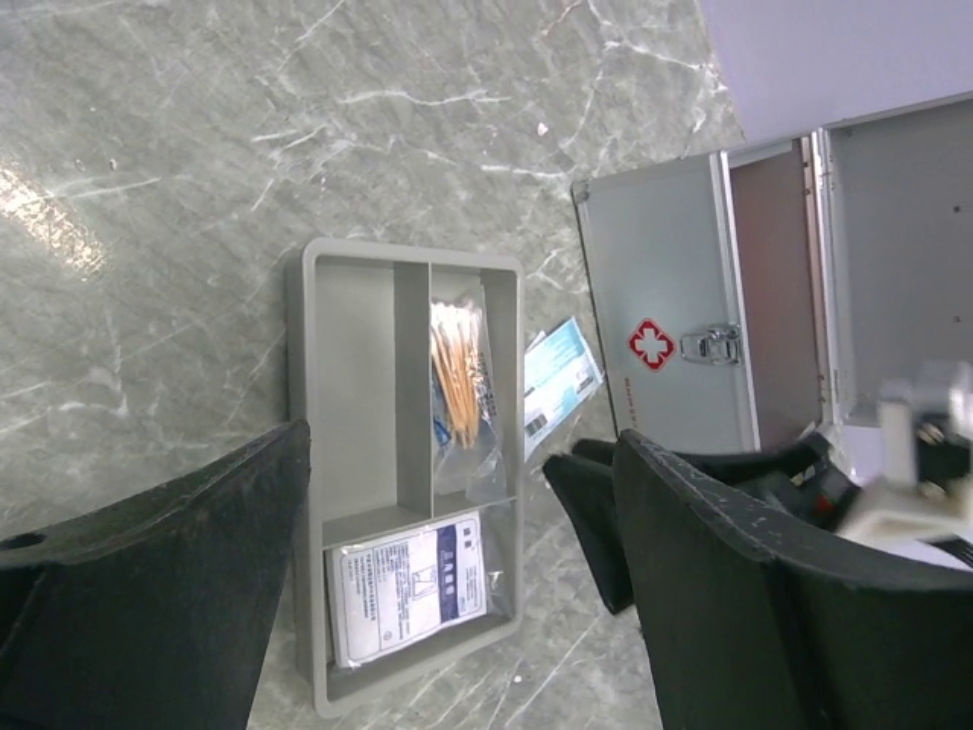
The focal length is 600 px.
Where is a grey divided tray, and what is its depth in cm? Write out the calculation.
Position in the image: (359, 295)
Edges: (405, 247), (405, 680)
Size in the image = 680 - 247 = 433 px
Actual size ≈ 23.2 cm
Depth = focal length · actual size / size in the image = 600 · 23.2 / 433 = 32.1 cm
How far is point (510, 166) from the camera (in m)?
0.402
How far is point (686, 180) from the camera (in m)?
0.378
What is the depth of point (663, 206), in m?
0.393
